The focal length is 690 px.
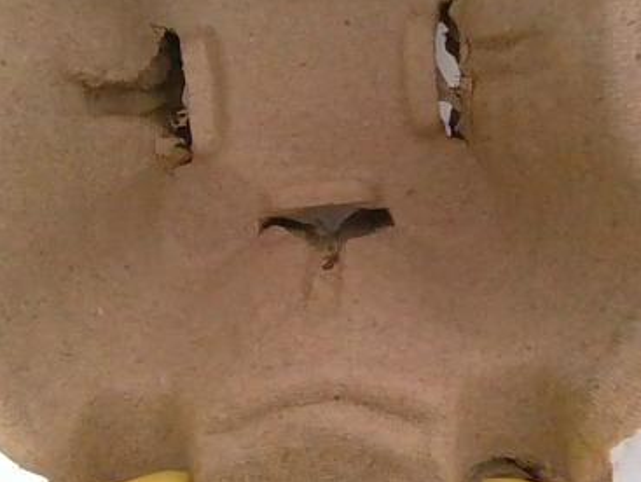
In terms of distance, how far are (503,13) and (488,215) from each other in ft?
0.103

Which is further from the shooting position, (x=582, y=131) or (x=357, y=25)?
(x=357, y=25)

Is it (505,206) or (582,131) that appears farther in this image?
(505,206)

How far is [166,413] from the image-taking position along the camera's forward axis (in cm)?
9.1

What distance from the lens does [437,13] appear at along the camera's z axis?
0.379 ft

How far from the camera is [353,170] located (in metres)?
0.120

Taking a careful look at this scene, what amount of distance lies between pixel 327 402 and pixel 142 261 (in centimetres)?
3.9

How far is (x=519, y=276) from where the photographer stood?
3.93 inches

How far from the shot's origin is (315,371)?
0.088m

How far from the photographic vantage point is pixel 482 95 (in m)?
0.109

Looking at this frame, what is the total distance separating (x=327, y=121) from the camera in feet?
0.392

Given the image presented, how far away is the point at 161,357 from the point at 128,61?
0.046 m

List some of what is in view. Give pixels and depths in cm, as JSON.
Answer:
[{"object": "top carrier", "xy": [299, 168], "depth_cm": 12.0}]

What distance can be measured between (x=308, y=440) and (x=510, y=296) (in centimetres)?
3.6

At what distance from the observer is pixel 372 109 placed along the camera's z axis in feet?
0.392

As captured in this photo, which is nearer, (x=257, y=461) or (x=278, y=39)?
(x=257, y=461)

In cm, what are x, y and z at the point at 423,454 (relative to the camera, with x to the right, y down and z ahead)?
(1.3, 2.6, 8.4)

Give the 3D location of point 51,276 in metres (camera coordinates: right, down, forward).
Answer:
(-0.036, 0.005, 0.094)
